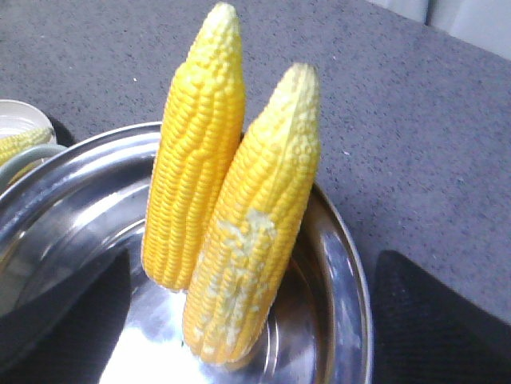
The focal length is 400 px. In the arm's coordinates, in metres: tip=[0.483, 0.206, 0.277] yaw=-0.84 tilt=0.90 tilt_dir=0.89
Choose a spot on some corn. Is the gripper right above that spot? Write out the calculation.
Corn: at (254, 224)
Going straight down, the gripper lands at: (296, 348)
Error right in the image ≈ -0.011 m
Error up in the image ≈ 0.045 m
Image right, in the arm's axes = (cos(yaw), sin(yaw)) = (cos(-0.84), sin(-0.84)) = (0.667, -0.745)
Image up, in the arm's axes = (-sin(yaw), cos(yaw)) = (0.745, 0.667)
Move = error right · image right + error up · image up = -0.011 · (0.667, -0.745) + 0.045 · (0.745, 0.667) = (0.026, 0.038) m
New position = tip + move = (0.483, 0.206) + (0.026, 0.038) = (0.509, 0.244) m
Distance to move = √(0.026² + 0.038²) = 0.046 m
Lined up (within 0.02 m)? 0.046 ≥ 0.02, so no
